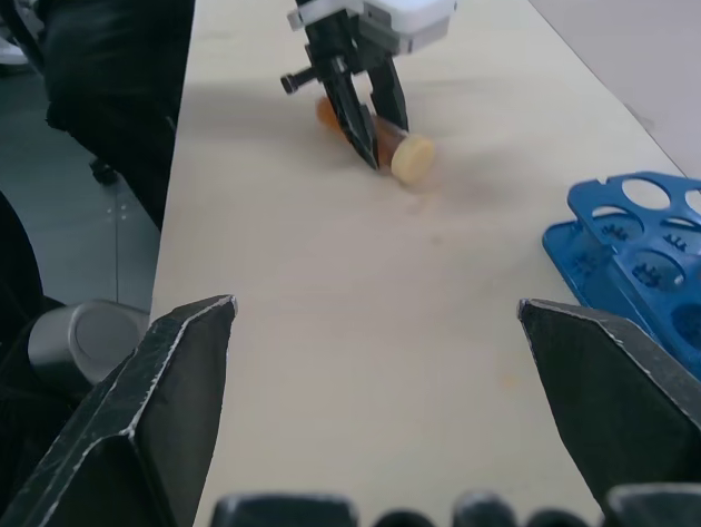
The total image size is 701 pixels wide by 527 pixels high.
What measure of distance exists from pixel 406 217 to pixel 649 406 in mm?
254

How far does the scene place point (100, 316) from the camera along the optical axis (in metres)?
0.358

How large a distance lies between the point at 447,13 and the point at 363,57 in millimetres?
62

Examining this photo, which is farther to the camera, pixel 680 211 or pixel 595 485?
pixel 680 211

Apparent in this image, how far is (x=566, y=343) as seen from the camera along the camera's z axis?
84 mm

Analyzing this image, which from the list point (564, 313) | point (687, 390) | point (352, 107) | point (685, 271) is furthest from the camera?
point (352, 107)

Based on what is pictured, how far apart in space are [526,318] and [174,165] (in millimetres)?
311

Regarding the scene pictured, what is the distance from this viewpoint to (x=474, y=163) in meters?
0.347

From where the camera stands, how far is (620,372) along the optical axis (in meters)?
0.069

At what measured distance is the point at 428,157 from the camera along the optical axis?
1.050ft

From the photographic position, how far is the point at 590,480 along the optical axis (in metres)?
0.077

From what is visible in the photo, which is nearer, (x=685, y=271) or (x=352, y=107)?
(x=685, y=271)

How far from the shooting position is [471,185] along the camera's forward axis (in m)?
0.332

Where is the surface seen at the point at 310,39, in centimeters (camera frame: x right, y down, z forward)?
(-2.6, -14.7, 28.5)

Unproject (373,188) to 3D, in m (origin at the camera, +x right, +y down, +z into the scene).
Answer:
(0.017, -0.055, 0.327)

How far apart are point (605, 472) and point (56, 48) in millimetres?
1100

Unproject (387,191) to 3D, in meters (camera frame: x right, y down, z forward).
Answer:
(0.028, -0.054, 0.326)

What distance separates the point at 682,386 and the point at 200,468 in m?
0.076

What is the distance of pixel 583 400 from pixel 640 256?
0.205 m

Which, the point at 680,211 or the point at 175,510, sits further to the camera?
the point at 680,211

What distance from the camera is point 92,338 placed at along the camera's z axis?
350 millimetres

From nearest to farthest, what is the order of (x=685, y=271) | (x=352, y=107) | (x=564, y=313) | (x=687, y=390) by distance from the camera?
(x=687, y=390), (x=564, y=313), (x=685, y=271), (x=352, y=107)

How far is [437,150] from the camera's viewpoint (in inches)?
13.92
